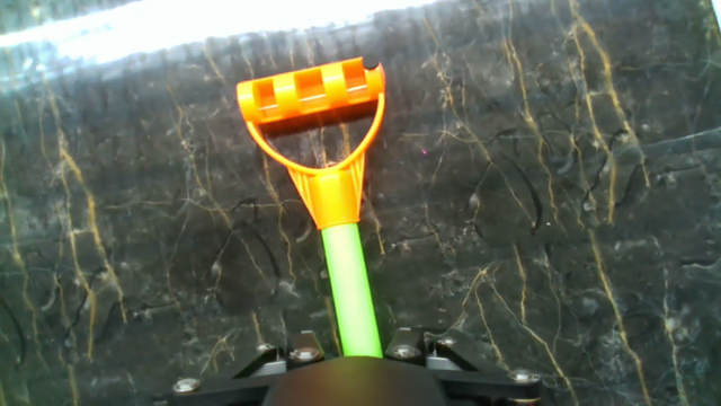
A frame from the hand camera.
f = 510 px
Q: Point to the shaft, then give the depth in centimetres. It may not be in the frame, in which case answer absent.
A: <352, 296>, 22.2 cm
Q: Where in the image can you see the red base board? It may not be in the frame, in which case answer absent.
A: absent
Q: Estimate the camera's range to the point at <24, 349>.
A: 28.1 cm
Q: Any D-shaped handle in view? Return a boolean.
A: true
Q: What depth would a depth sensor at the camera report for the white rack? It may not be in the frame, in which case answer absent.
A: absent
